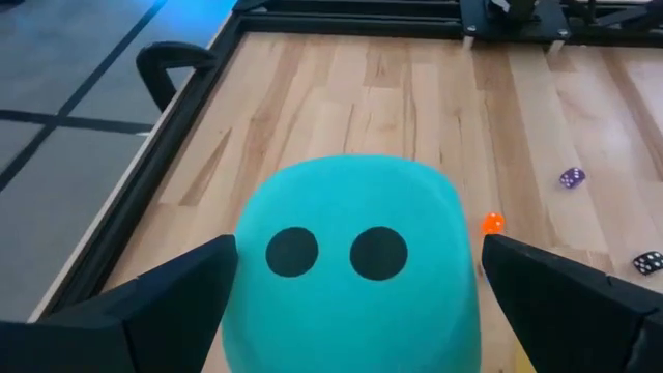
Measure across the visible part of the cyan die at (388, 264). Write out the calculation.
Actual size ≈ 7.4 cm
Edges: (239, 264), (471, 264)
Size in the image = 471 - 239 = 232 px
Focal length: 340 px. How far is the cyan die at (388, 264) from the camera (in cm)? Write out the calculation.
Distance from the camera = focal length * actual size / size in the image = 340 * 7.4 / 232 = 10.8 cm
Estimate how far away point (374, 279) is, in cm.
10.1
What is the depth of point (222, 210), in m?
0.312
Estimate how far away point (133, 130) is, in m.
1.648
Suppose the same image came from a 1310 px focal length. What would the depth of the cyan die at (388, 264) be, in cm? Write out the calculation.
Distance from the camera = focal length * actual size / size in the image = 1310 * 7.4 / 232 = 41.8 cm
